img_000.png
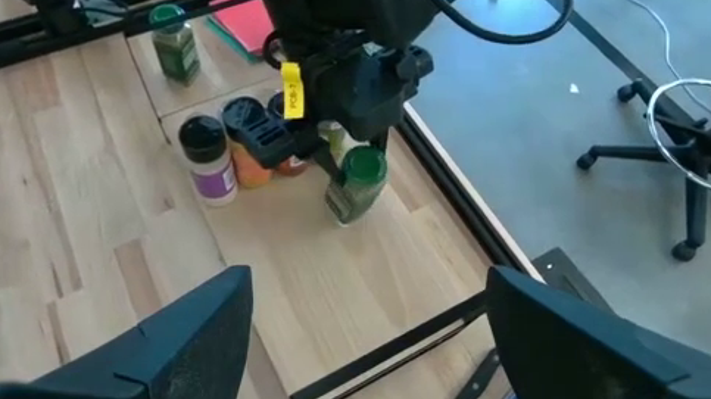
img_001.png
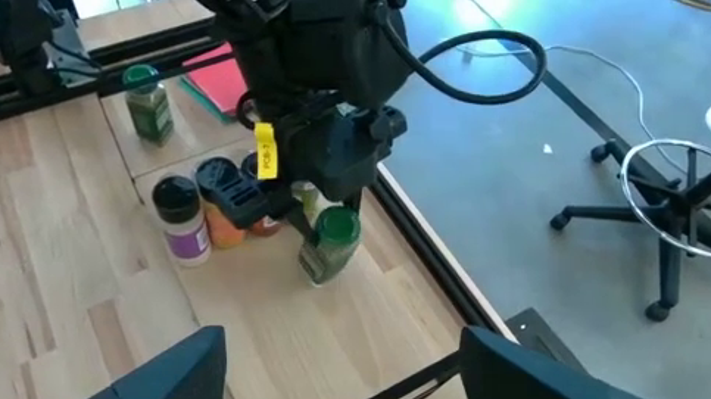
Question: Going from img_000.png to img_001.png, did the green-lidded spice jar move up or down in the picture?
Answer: down

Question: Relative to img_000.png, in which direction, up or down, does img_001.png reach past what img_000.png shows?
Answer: up

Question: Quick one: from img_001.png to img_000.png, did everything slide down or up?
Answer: up

